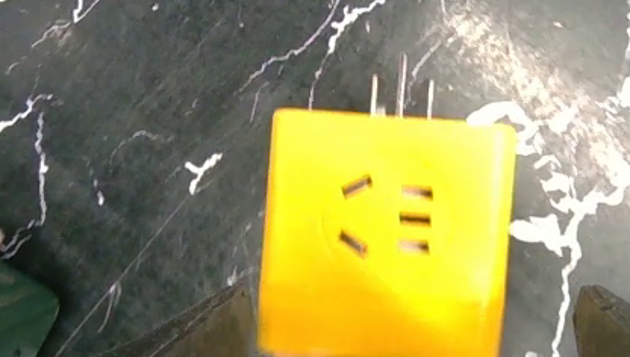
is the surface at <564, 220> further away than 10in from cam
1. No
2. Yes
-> 1
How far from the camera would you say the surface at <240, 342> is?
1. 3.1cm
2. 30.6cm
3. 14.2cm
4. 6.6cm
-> 3
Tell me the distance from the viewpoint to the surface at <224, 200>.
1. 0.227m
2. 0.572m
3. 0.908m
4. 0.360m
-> 1
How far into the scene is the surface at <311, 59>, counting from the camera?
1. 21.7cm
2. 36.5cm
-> 1
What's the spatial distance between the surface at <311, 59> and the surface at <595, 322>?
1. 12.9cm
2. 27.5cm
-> 1
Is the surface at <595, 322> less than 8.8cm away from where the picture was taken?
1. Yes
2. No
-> 2
